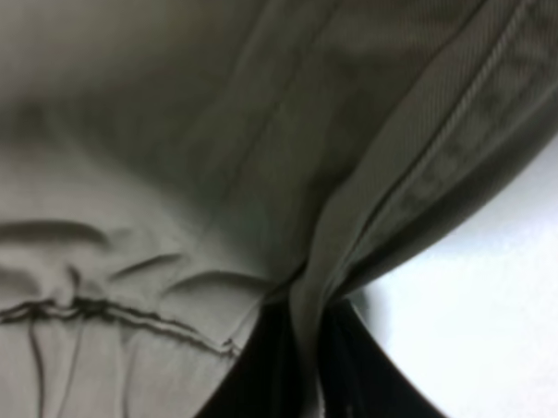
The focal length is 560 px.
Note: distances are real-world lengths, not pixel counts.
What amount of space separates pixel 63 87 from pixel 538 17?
0.282 feet

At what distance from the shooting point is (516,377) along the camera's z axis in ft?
0.437

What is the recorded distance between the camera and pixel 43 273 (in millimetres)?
126

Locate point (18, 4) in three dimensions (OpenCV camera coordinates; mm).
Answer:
(-46, -36, 100)

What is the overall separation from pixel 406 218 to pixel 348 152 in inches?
0.69

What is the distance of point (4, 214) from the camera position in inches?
4.73

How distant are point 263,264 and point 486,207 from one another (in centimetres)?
4.7

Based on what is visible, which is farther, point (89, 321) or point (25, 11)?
point (89, 321)

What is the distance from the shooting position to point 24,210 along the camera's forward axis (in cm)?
12.0

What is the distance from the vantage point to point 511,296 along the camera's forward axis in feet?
0.403

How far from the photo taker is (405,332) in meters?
0.129

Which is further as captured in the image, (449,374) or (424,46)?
(449,374)

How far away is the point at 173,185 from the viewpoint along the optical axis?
0.382 ft

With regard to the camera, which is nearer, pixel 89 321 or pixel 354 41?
pixel 354 41

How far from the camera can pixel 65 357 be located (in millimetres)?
134

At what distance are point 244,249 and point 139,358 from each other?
0.039 meters

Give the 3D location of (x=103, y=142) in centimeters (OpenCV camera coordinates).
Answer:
(-3.5, -1.3, 11.3)

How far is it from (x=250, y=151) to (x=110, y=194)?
0.104ft

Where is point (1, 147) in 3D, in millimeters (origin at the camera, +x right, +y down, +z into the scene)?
(-55, -12, 113)

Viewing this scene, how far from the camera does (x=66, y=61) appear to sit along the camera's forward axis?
0.104m
